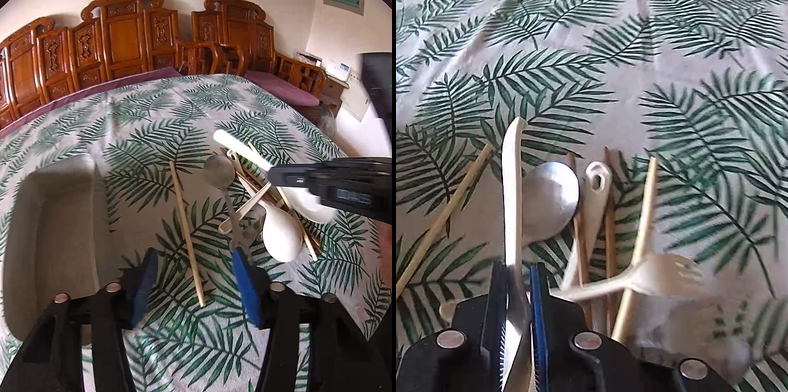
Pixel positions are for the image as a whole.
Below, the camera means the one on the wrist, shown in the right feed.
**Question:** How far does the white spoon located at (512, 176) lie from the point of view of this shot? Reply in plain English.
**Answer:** 0.143 metres.

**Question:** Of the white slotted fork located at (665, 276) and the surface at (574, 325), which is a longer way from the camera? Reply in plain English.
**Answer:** The white slotted fork located at (665, 276) is deeper.

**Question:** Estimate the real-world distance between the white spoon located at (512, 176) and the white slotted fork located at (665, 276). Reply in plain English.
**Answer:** Roughly 0.089 metres.

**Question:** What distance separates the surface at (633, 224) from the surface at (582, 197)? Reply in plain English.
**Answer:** Just about 0.035 metres.

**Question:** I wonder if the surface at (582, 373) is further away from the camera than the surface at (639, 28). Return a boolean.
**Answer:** false

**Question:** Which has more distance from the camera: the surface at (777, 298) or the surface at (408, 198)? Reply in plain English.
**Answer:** the surface at (408, 198)

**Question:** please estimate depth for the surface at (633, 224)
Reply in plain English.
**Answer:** Roughly 0.206 metres.

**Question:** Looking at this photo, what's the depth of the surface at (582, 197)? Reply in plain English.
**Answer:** The depth is 0.207 metres.

